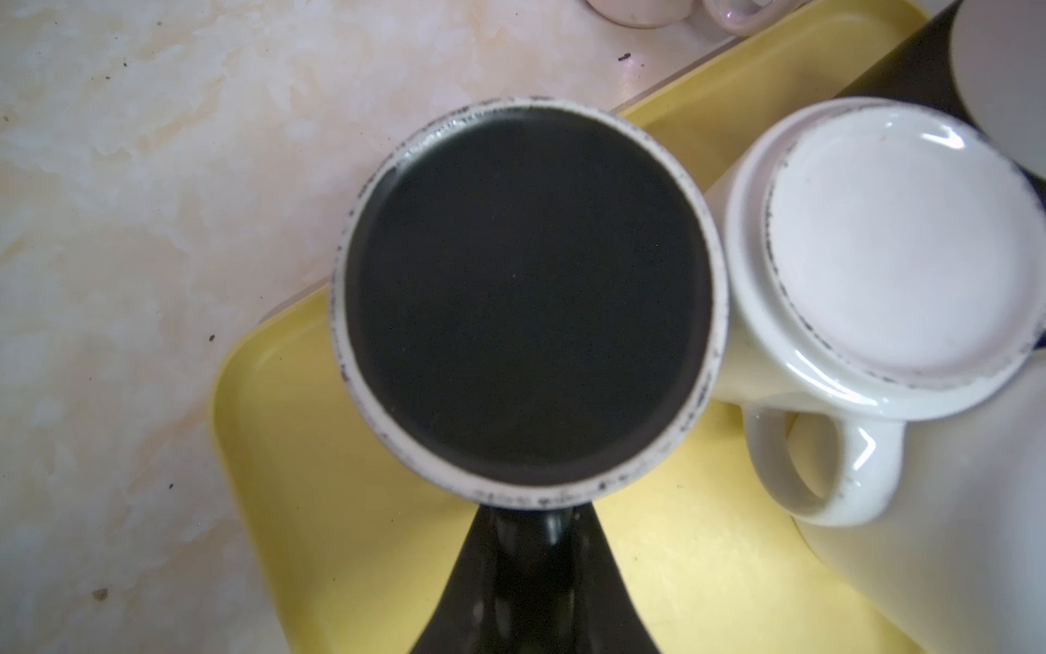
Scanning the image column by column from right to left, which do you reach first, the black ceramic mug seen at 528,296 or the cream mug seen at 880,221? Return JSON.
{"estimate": "the cream mug"}
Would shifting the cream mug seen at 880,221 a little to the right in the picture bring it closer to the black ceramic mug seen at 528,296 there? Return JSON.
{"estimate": "no"}
